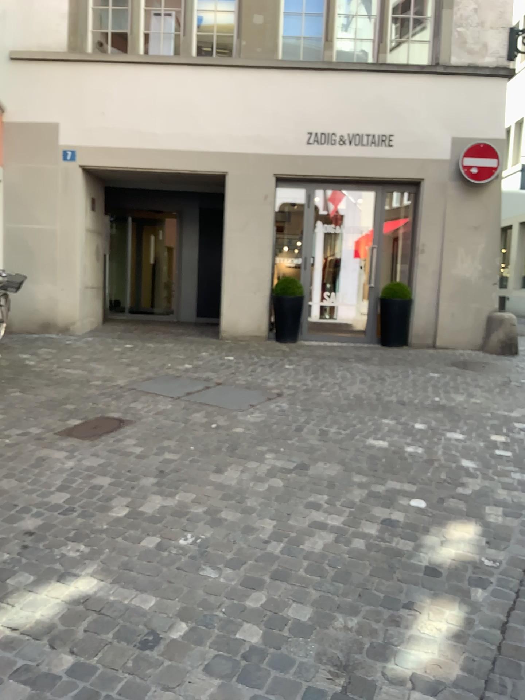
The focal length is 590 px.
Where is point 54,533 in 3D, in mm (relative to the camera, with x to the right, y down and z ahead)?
(-990, 878, 2779)

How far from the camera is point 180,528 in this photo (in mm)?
2848

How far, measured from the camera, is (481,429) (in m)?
4.52

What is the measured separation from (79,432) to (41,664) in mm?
2409

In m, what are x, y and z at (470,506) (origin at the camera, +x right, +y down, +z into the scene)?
(1.13, 0.86, 3.20)

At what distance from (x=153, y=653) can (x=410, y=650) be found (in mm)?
884

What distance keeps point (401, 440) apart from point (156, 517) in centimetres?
203

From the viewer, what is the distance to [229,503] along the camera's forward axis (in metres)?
3.14

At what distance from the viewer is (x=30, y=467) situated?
356 cm

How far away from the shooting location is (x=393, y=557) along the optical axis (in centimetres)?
264

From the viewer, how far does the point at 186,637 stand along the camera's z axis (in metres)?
2.07

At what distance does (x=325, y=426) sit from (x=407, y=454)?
0.78 metres

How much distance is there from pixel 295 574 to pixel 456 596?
0.66 metres

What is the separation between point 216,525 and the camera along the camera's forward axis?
2891mm

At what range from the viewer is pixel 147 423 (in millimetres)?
4512

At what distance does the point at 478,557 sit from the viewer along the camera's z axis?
2.68m

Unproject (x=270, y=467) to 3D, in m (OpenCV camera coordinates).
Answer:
(0.04, 0.75, 3.68)
